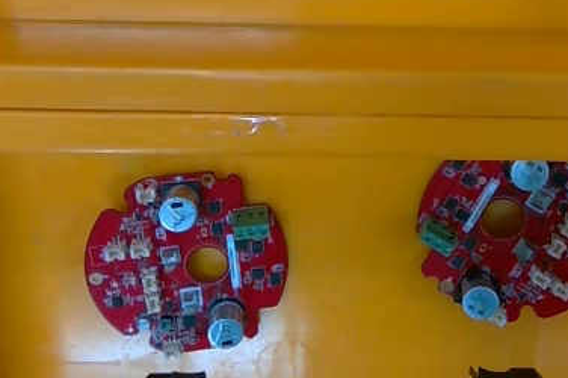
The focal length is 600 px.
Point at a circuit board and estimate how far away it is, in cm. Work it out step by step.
Location: (133, 269)
Opposite edges: (87, 275), (286, 250)
Apparent span = √((286 - 87)² + (275 - 250)²) = 201 px
Physical span ≈ 9.1 cm
Distance from the camera = focal length × physical span / apparent span = 600 × 9.1 / 201 = 27.2 cm
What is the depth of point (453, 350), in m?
0.297
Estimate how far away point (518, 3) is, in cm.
24.9
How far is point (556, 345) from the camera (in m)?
0.296
